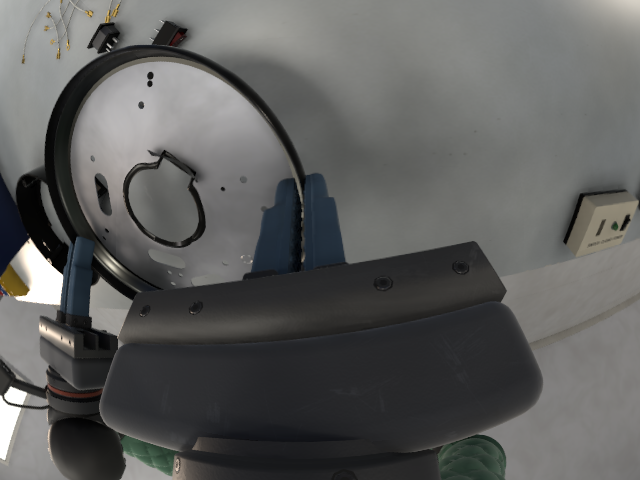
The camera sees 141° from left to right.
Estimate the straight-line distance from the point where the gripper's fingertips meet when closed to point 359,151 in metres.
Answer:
0.11

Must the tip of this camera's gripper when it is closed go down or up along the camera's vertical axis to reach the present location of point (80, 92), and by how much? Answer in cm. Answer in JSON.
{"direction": "up", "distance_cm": 7.4}

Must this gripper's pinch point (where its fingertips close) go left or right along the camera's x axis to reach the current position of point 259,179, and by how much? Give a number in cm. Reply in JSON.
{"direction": "left", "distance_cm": 2.9}

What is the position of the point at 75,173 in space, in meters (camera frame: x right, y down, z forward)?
(-0.216, -0.059, 0.151)

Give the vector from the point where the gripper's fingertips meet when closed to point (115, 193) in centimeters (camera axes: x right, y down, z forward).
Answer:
(-15.9, -0.9, 1.5)

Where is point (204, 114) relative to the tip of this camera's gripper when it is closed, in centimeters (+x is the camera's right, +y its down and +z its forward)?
(-5.9, -4.6, -1.9)

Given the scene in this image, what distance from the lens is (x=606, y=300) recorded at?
1.65 metres

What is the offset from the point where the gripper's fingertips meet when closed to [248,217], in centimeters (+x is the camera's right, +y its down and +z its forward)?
(-4.0, 1.3, 2.7)

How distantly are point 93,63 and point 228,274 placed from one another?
19.3cm

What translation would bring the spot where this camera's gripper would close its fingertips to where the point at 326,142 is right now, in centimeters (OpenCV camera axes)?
(1.6, -6.3, 8.2)

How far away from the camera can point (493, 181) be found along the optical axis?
24.2cm

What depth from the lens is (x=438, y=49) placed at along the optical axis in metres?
0.17

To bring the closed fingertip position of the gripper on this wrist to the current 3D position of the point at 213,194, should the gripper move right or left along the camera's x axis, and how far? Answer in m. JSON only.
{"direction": "left", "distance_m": 0.063}

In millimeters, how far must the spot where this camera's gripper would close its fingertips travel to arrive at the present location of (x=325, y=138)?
104

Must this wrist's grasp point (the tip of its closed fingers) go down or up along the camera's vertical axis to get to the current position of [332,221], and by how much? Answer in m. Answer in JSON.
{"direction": "down", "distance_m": 0.021}

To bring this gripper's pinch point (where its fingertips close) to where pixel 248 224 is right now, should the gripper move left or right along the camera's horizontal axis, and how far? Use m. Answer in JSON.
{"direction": "left", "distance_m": 0.041}

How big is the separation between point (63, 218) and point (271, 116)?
0.735 ft

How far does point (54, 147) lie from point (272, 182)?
0.19m

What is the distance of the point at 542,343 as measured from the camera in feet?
6.41

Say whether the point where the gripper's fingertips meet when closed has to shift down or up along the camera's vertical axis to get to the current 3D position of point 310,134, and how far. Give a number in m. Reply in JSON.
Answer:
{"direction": "up", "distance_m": 0.069}
